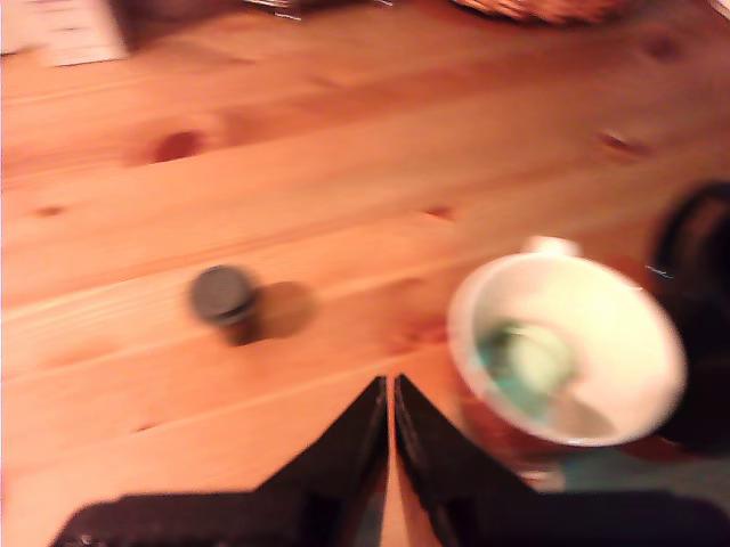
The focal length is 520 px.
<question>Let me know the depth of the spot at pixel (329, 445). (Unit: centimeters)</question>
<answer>Roughly 9.5 cm.</answer>
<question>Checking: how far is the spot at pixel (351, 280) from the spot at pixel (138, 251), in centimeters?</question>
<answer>Close to 13.1 cm.</answer>
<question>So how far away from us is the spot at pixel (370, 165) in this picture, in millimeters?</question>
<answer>Looks like 360 mm.</answer>
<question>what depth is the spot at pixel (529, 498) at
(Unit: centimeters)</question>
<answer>5.7 cm from the camera.</answer>
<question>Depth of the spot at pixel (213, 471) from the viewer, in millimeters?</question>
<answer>245 mm, roughly.</answer>
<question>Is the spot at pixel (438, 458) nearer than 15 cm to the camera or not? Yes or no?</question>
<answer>yes</answer>
